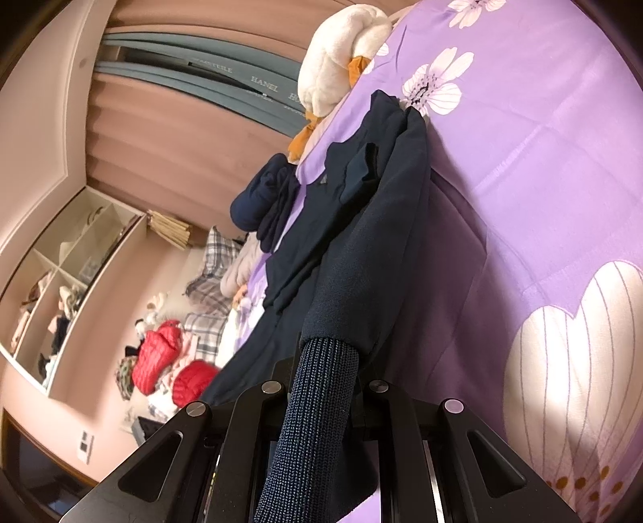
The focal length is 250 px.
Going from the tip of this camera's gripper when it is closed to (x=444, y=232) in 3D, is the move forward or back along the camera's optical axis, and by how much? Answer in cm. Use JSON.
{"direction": "forward", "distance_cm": 3.9}

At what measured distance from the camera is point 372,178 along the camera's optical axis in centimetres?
29.6

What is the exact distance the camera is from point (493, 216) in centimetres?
13.0

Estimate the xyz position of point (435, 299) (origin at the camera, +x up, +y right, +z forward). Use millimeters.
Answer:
(-17, 77, 153)

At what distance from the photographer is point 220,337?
1.114m

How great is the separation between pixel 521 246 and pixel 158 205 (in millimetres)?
2227

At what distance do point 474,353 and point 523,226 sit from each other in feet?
0.258

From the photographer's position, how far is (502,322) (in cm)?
10.2

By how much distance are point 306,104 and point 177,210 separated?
4.825 ft

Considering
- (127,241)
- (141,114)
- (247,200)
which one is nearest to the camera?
(247,200)

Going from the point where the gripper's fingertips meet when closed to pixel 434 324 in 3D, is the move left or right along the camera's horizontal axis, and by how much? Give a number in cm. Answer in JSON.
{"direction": "right", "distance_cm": 7.2}

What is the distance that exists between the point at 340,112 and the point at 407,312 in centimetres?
68.2

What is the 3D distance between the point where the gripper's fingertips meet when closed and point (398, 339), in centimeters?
6.1

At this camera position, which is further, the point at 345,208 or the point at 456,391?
the point at 345,208

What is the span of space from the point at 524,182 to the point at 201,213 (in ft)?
6.607

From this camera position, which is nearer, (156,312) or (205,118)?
(205,118)

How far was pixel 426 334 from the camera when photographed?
147mm

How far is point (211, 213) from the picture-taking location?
5.766ft

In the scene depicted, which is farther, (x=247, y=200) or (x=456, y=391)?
(x=247, y=200)

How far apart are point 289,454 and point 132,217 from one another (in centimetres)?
227.3

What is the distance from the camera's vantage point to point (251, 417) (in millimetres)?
66

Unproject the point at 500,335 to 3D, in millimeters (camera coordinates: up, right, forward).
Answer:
(-31, 93, 100)

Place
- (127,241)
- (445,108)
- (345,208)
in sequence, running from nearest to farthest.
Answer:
(445,108) < (345,208) < (127,241)

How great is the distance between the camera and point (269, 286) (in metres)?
0.613

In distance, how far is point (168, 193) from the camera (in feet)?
5.271

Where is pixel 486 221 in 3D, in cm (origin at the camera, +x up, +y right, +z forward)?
(3.6, 11.0, 13.5)

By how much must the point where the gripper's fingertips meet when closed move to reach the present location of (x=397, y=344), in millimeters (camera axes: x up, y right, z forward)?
(-10, 51, 29)
